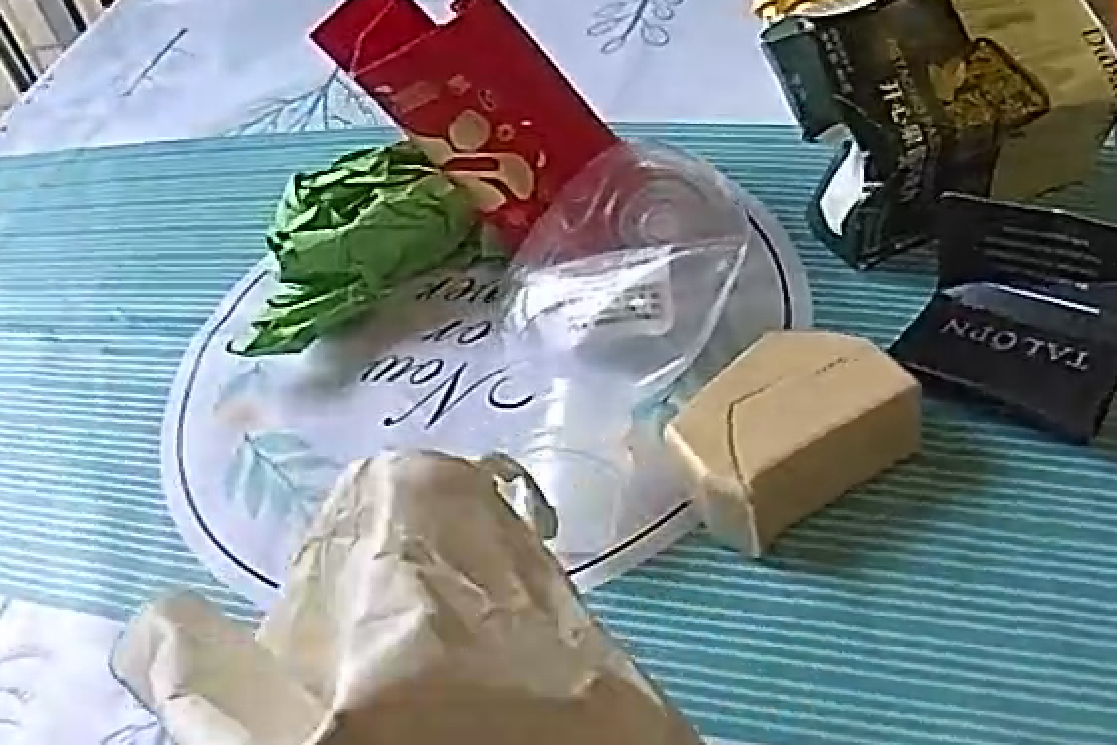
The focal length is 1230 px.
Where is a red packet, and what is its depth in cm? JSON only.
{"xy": [482, 106], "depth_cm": 34.7}
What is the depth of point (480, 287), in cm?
39.3
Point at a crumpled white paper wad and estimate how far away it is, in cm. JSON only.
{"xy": [443, 744], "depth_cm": 10.9}
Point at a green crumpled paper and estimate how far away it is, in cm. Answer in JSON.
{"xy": [363, 246], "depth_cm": 37.6}
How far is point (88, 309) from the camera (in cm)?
45.1
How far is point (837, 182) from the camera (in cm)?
34.7
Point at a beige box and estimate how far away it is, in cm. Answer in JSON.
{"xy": [791, 435], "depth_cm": 28.7}
